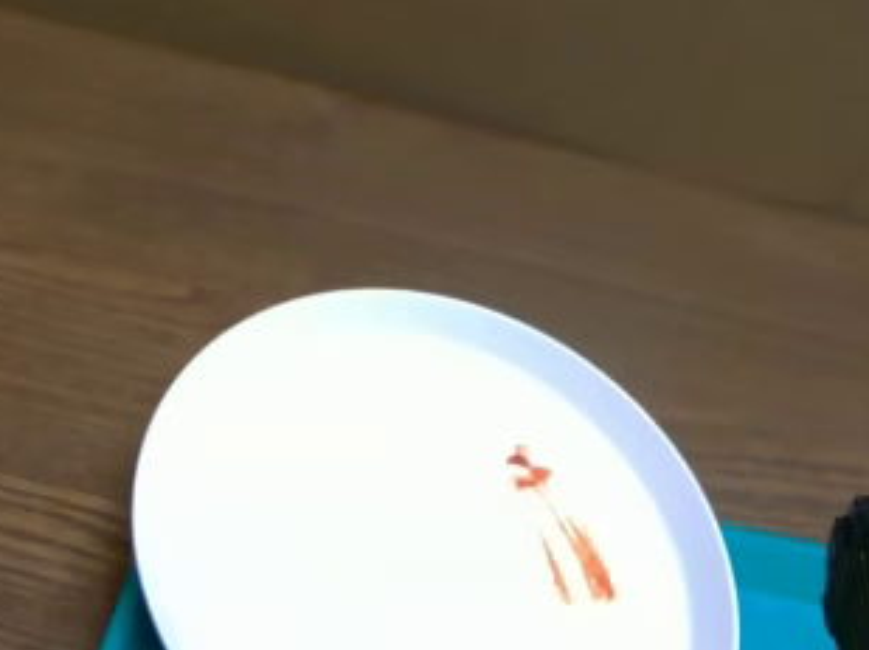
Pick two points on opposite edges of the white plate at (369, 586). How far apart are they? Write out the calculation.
Actual size ≈ 18.6 cm
Edge pixels: (133, 503), (707, 503)
Apparent size = 707 - 133 = 574 px
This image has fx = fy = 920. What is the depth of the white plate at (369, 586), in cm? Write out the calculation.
Depth = focal length * actual size / apparent size = 920 * 18.6 / 574 = 29.8 cm
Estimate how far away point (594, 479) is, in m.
0.32
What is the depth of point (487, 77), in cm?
61.9
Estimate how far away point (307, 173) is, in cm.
51.9
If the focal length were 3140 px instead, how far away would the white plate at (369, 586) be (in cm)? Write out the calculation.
Depth = focal length * actual size / apparent size = 3140 * 18.6 / 574 = 101.7 cm
